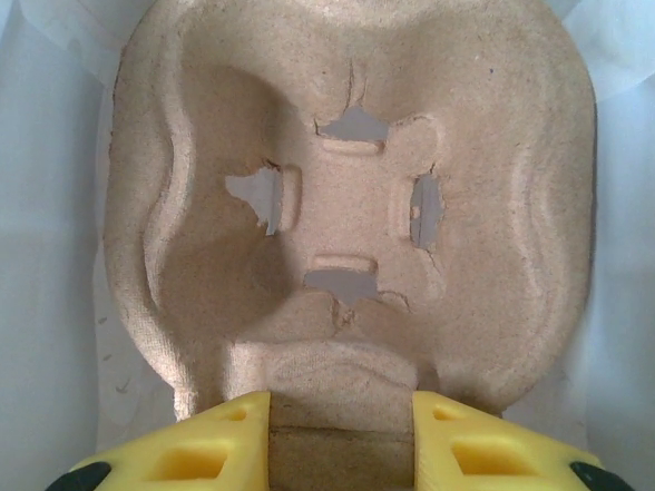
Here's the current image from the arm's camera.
How far away does the brown pulp cup carrier at [349, 179] sit from the point where this was shot (centimeters)? Just the number.

13

Point [418, 150] nearer to the lens than point [384, 391]? Reply YES or NO.

NO.

Between the brown pulp cup carrier at [349, 179] and point [418, 150], what's the distance (centimeters)? Just the number.

2

I'd like to know the distance between point [304, 366] and point [280, 84]. Measure in centimeters. Just the number.

7

How long would a straight line from point [150, 202] to point [186, 483] be (centimeters)? Just the number.

6

How far into the scene is point [304, 366], counting from the camera (centimeters)? Just the number.

9

If I'm looking through this camera, how far away is point [146, 229] (centimeters)? Just the number.

9

Point [150, 202] closer than point [280, 84]? Reply YES or NO.

YES.

